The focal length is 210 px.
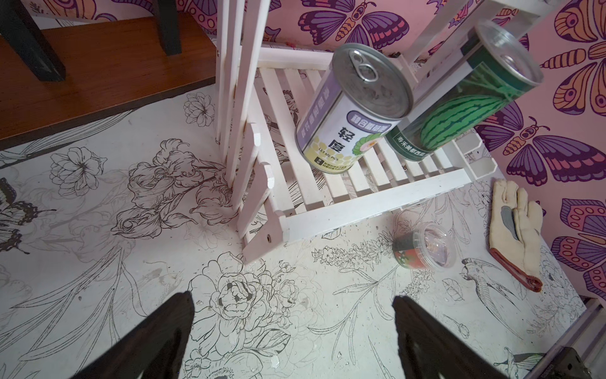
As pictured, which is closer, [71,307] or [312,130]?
[312,130]

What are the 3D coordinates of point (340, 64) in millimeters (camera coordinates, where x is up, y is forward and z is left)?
(86, 162, -36)

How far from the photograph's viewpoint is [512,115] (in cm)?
58.9

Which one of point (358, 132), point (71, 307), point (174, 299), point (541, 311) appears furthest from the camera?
point (541, 311)

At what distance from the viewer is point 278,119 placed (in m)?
0.230

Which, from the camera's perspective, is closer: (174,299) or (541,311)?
(174,299)

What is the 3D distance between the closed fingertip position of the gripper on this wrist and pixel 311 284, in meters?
0.226

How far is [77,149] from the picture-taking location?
272 millimetres

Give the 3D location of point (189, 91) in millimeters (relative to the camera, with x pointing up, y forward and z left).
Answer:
(147, 358, 174)

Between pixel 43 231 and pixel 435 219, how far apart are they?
0.598 metres

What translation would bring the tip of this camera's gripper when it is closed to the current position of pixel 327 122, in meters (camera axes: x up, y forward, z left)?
(0.099, 0.080, -0.028)

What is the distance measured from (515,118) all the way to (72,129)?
96.0 centimetres

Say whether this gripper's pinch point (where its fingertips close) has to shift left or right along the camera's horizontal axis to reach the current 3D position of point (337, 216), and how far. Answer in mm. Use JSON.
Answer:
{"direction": "right", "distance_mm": 39}

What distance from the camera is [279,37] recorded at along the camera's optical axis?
49.3 cm

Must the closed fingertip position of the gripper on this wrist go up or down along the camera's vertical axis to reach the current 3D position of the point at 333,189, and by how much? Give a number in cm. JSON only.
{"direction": "up", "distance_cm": 4.6}

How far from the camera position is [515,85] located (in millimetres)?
172

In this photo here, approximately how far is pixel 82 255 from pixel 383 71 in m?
0.354

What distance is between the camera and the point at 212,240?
28.4 centimetres

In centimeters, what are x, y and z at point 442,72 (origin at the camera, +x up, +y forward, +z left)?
(10.1, 20.4, -14.3)

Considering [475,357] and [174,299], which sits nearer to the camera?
[475,357]

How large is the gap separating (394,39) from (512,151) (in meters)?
0.447

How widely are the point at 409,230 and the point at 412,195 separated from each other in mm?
199

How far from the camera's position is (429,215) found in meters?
0.432

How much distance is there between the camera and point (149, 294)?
0.795ft

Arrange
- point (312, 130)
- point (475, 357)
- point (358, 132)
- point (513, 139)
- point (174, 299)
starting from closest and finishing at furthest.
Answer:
point (475, 357), point (174, 299), point (358, 132), point (312, 130), point (513, 139)

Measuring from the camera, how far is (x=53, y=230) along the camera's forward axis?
0.236 m

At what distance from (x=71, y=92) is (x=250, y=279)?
1.092ft
